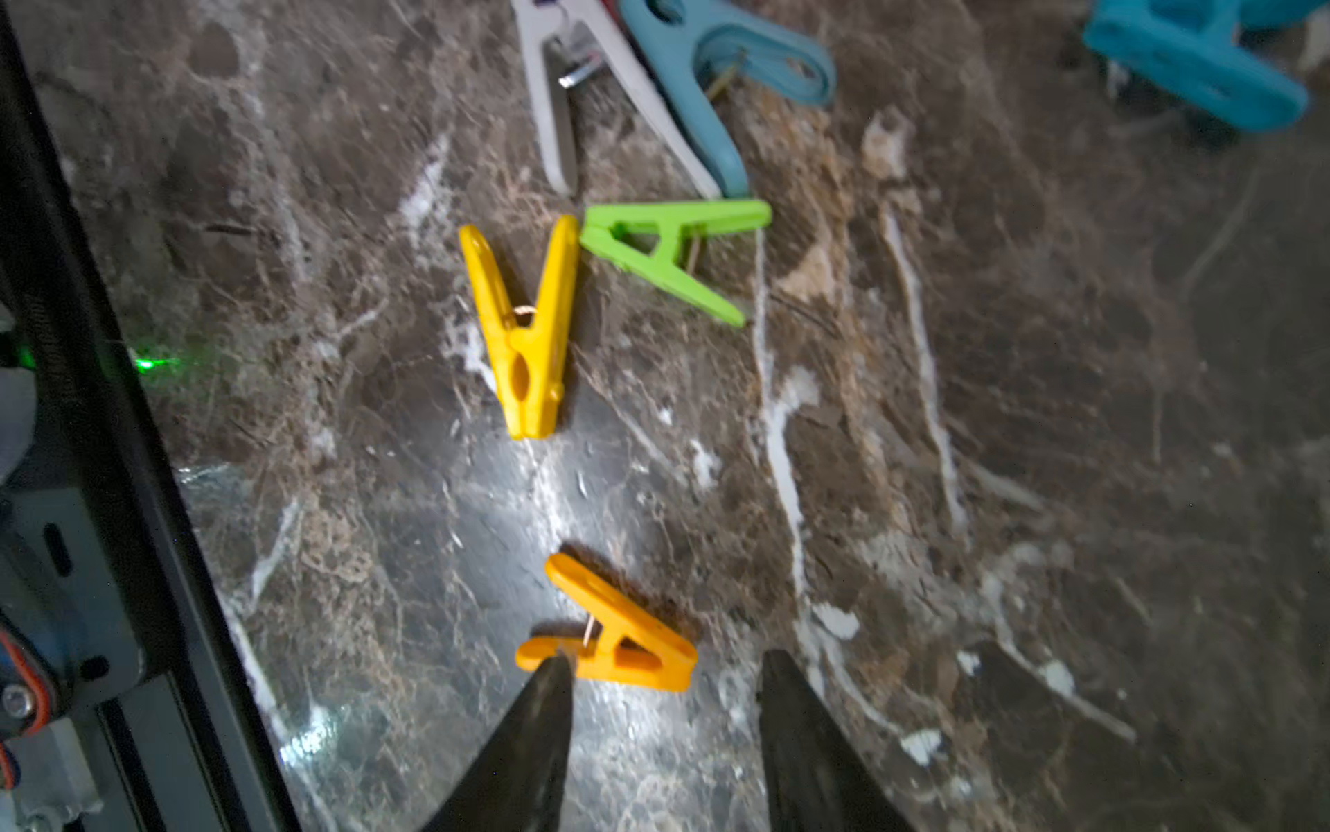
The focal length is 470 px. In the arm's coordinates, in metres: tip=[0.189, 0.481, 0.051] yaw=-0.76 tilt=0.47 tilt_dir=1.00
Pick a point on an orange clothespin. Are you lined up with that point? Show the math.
Orange clothespin: pixel (612, 642)
Spot straight below the gripper: (677, 602)
Gap right in the image ≈ -0.016 m
Gap up in the image ≈ -0.007 m
Image right, in the arm's axes = (cos(yaw), sin(yaw)) = (cos(-0.76), sin(-0.76)) = (0.725, -0.689)
Image up, in the arm's axes = (-sin(yaw), cos(yaw)) = (0.689, 0.725)
Move = gap right × image right + gap up × image up = -0.016 × (0.725, -0.689) + (-0.007) × (0.689, 0.725) = (-0.016, 0.006) m
Target = tip + move = (0.189, 0.481) + (-0.016, 0.006) = (0.173, 0.487) m
Length of the move = √((-0.016)² + 0.006²) = 0.017 m
Lined up (within 0.02 m)? 0.017 < 0.02, so yes
